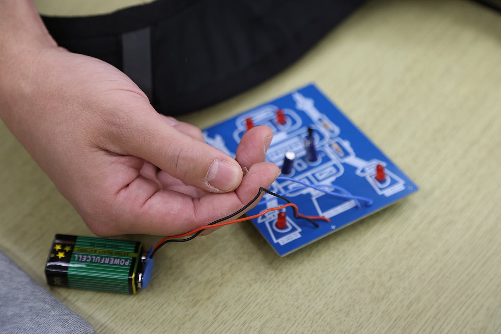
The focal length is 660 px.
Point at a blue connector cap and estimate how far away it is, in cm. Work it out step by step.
Location: (148, 269)
Endpoints: (144, 289), (152, 247)
Size in pixels = √((152 - 144)² + (289 - 247)²) = 43 px
Real size ≈ 2.1 cm
Depth = focal length × real size / size in pixels = 660 × 2.1 / 43 = 32.2 cm
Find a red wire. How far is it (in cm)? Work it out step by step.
Location: (240, 221)
Endpoints: (157, 243), (327, 217)
Size in pixels = √((327 - 157)² + (243 - 217)²) = 172 px
Real size ≈ 8.4 cm
Depth = focal length × real size / size in pixels = 660 × 8.4 / 172 = 32.2 cm
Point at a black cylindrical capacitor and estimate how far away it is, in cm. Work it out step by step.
Location: (310, 146)
Endpoints: (309, 127), (311, 161)
Size in pixels = √((311 - 309)² + (161 - 127)²) = 34 px
Real size ≈ 1.9 cm
Depth = focal length × real size / size in pixels = 660 × 1.9 / 34 = 36.9 cm
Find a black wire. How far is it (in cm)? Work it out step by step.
Location: (235, 214)
Endpoints: (151, 253), (289, 201)
Size in pixels = √((289 - 151)² + (253 - 201)²) = 147 px
Real size ≈ 7.1 cm
Depth = focal length × real size / size in pixels = 660 × 7.1 / 147 = 31.9 cm
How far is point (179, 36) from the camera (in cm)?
39.4
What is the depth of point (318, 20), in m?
0.433
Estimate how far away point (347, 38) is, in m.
0.450
